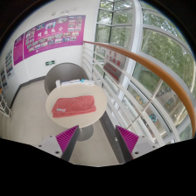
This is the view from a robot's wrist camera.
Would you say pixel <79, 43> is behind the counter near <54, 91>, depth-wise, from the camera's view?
yes
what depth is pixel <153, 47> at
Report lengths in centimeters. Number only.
89.6
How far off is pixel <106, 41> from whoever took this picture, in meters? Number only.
2.199
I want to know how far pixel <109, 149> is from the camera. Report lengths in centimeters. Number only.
103.3
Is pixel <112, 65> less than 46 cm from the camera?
no
